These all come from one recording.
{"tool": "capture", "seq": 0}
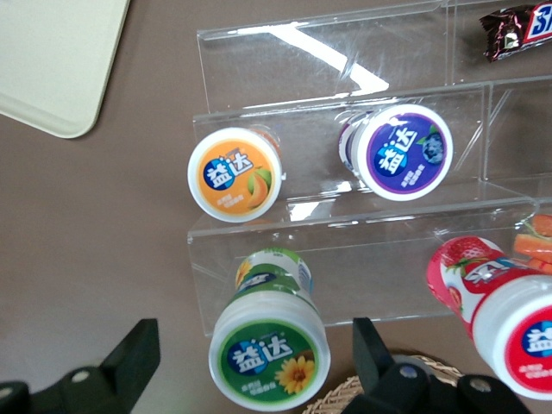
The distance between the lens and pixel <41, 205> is 37 cm.
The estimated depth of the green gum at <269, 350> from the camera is 15 cm.
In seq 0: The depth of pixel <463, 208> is 21 cm.
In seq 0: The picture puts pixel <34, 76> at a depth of 34 cm.
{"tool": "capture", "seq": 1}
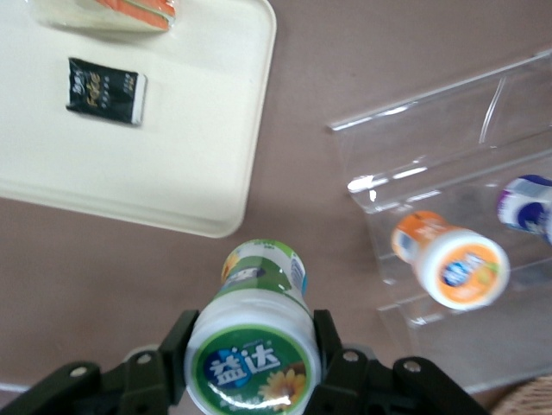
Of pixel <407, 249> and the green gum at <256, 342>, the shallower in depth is the green gum at <256, 342>.
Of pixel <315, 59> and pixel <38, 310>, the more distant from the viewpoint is pixel <38, 310>.
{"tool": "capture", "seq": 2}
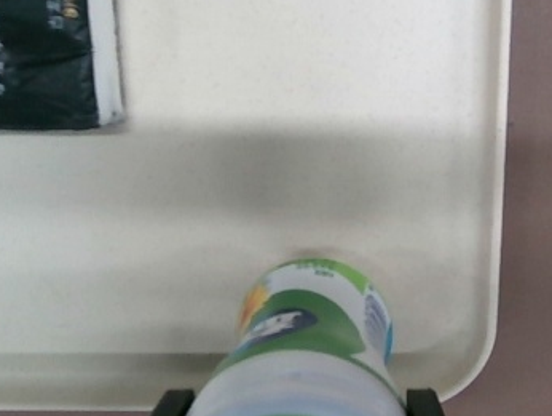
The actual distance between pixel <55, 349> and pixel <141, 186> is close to 8 cm.
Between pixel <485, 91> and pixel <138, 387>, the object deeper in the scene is pixel <138, 387>.
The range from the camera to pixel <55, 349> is 26 cm.
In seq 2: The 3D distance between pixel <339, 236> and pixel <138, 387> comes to 10 cm.
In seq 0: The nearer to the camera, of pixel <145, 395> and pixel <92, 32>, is pixel <92, 32>.
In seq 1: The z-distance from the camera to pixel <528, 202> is 26 cm.
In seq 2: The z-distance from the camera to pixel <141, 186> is 23 cm.
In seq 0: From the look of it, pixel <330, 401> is 39 cm from the camera.
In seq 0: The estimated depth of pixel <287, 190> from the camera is 36 cm.
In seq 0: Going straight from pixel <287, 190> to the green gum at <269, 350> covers 23 cm.
